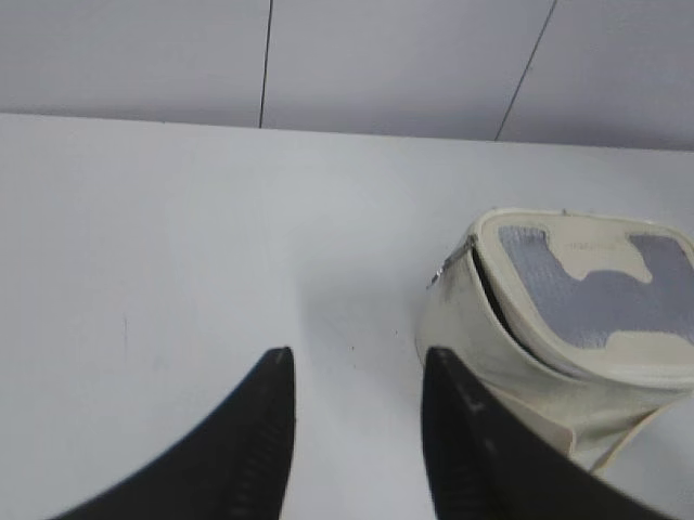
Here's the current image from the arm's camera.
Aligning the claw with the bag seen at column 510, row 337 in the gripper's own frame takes 4 inches right and 4 inches down.
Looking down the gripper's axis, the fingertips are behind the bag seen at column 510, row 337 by 8 inches.
